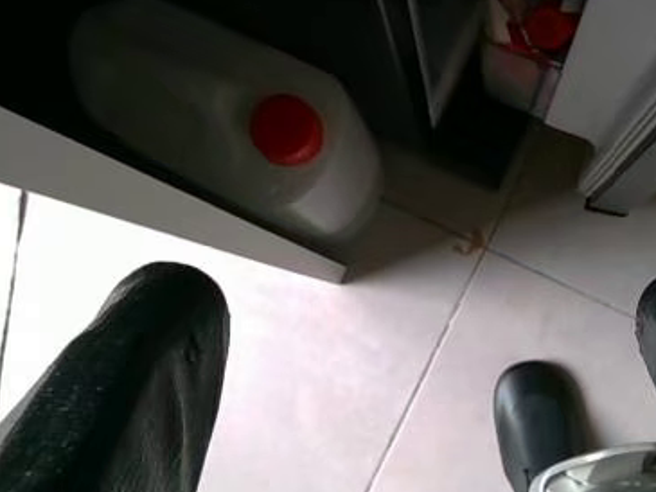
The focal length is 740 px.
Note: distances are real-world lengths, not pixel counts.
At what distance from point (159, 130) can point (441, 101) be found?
232 mm

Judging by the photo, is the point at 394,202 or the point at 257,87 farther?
the point at 394,202

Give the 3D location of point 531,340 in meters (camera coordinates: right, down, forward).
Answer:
(0.178, 0.084, 0.635)

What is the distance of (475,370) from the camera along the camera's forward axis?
643mm

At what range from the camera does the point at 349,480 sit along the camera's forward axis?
658mm

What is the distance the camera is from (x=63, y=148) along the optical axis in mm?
218

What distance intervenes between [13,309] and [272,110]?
427 mm

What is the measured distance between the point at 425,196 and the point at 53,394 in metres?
0.607

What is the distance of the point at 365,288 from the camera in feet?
2.191

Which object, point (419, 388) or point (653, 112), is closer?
point (653, 112)

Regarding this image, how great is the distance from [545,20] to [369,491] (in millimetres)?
432

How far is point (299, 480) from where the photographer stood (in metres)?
0.667

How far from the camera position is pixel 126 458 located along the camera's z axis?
0.214 feet

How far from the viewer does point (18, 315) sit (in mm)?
744

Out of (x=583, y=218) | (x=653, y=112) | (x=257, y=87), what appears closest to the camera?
(x=653, y=112)

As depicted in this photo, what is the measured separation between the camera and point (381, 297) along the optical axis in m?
0.664

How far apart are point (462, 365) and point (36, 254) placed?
0.426 m

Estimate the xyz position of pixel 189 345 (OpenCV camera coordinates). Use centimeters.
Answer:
(-1.6, 1.1, 8.4)

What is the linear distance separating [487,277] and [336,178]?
0.208m

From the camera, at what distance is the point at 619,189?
535 millimetres

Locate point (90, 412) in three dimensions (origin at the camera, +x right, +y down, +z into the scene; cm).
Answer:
(-2.1, 1.5, 6.6)

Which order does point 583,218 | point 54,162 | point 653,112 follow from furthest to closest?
point 583,218 > point 653,112 > point 54,162
